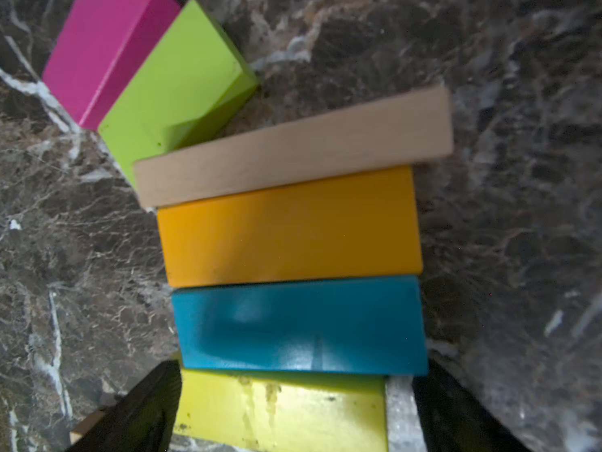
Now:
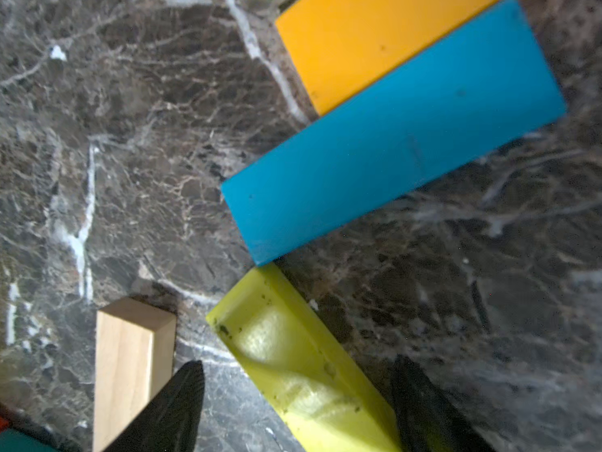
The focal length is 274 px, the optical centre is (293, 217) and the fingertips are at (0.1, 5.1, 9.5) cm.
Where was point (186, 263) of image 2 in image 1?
[135, 375]
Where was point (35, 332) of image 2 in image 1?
[34, 450]
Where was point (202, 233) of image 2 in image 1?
[141, 349]
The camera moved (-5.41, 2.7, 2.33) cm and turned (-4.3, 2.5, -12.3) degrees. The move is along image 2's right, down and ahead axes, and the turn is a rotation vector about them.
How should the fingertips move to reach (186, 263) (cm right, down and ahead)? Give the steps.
In image 1: (135, 375)
Lens distortion: small
Corrected for the turn = (135, 375) rotated by (4.3, -2.5, 12.3) degrees = (97, 315)
Parallax in x = 97 - 186 = -89 px
Pixels from centre = 97 - 293 = -196 px
Depth = (focal length × move right - pixels from centre × move ahead) / parallax = (274 × (-5.41) - (-196) × 2.33) / (-89) = (-1482.34 - (-456.68)) / (-89) = -1025.66 / (-89) = 11.5 cm
Right of the camera = (x - centre x) × depth / focal length = (186 - 293) × 11.5 / 274 = -4.5 cm
Down from the camera = (y - centre y) × depth / focal length = (263 - 217) × 11.5 / 274 = 1.9 cm
Offset = (right, down, depth) - fingertips = (-4.5, 1.9, 11.5) - (0.1, 5.1, 9.5) = (-4.6, -3.2, 2.0) cm
Between the fingers? no
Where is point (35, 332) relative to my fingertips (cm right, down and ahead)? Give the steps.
In image 1: (34, 450)
Lens distortion: small
Corrected for the turn = (34, 450) rotated by (4.3, -2.5, 12.3) degrees = (-17, 367)
Parallax in x = -17 - 35 = -52 px
Pixels from centre = -17 - 293 = -310 px
Depth = (focal length × move right - pixels from centre × move ahead) / parallax = (274 × (-5.41) - (-310) × 2.33) / (-52) = (-1482.34 - (-722.3)) / (-52) = -760.04 / (-52) = 14.6 cm
Right of the camera ≈ -13.8 cm
Down from the camera ≈ 5.7 cm
Offset = (right, down, depth) - fingertips = (-13.8, 5.7, 14.6) - (0.1, 5.1, 9.5) = (-13.9, 0.6, 5.1) cm
Between the fingers? no
